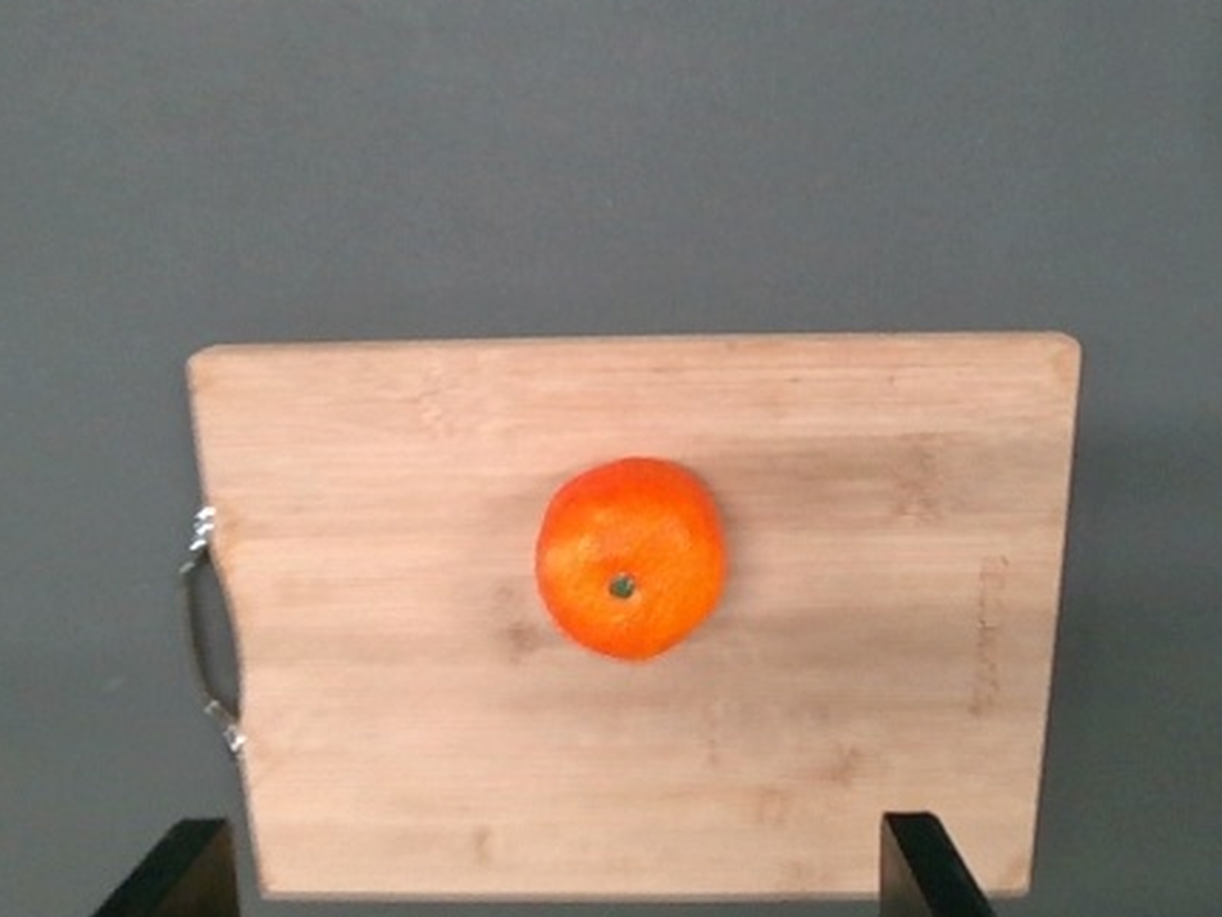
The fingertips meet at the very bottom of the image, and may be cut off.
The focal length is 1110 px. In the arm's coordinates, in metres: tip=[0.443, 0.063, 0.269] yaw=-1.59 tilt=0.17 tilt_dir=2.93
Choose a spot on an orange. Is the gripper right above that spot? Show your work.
Orange: pixel (633, 542)
Spot straight below the gripper: (622, 488)
Offset right in the picture ≈ 0.004 m
Offset up in the picture ≈ -0.015 m
Picture right, in the arm's axes = (cos(yaw), sin(yaw)) = (cos(-1.59), sin(-1.59)) = (-0.019, -1.000)
Picture up, in the arm's axes = (-sin(yaw), cos(yaw)) = (1.000, -0.019)
Move = offset right * picture right + offset up * picture up = 0.004 * (-0.019, -1.000) + (-0.015) * (1.000, -0.019) = (-0.015, -0.004) m
New position = tip + move = (0.443, 0.063) + (-0.015, -0.004) = (0.428, 0.059) m
Length of the move = sqrt((-0.015)^2 + (-0.004)^2) = 0.016 m
Lined up (within 0.02 m)? 0.016 < 0.02, so yes
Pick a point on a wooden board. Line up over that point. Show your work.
Wooden board: pixel (437, 744)
Spot straight below the gripper: (622, 488)
Offset right in the picture ≈ -0.081 m
Offset up in the picture ≈ -0.123 m
Picture right, in the arm's axes = (cos(yaw), sin(yaw)) = (cos(-1.59), sin(-1.59)) = (-0.019, -1.000)
Picture up, in the arm's axes = (-sin(yaw), cos(yaw)) = (1.000, -0.019)
Move = offset right * picture right + offset up * picture up = -0.081 * (-0.019, -1.000) + (-0.123) * (1.000, -0.019) = (-0.121, 0.083) m
New position = tip + move = (0.443, 0.063) + (-0.121, 0.083) = (0.322, 0.146) m
Length of the move = sqrt((-0.121)^2 + 0.083^2) = 0.147 m
Lined up before the move (within 0.02 m)? 0.147 >= 0.02, so no
